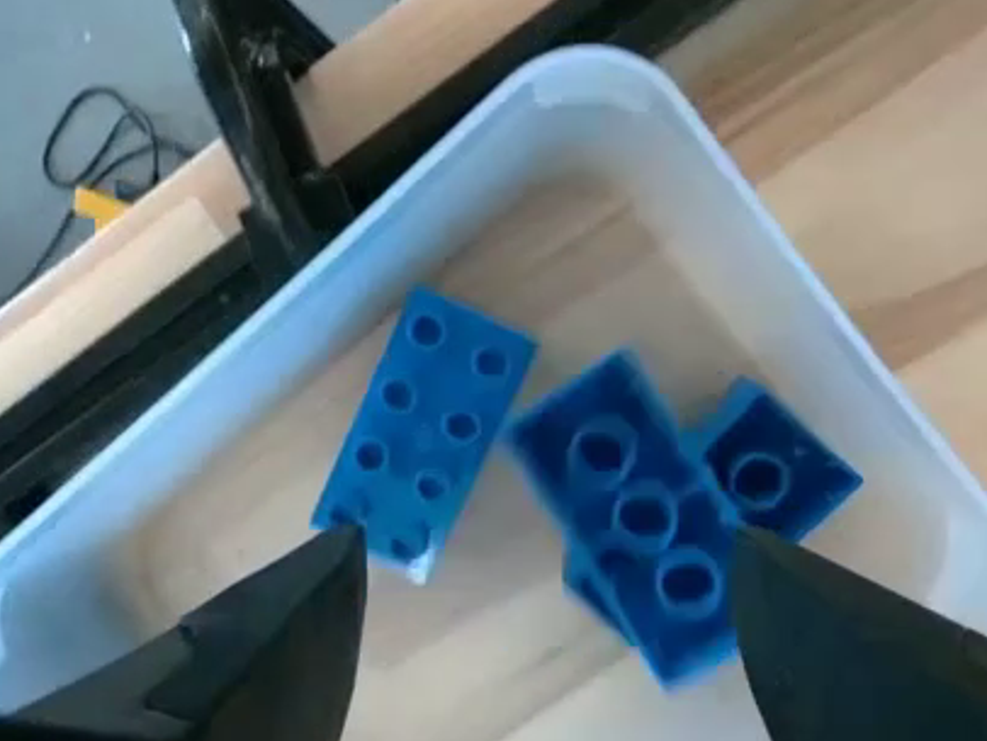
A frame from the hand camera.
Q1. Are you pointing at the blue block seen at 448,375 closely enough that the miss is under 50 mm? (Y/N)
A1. Y.

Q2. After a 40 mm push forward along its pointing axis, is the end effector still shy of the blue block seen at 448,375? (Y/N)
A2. Y.

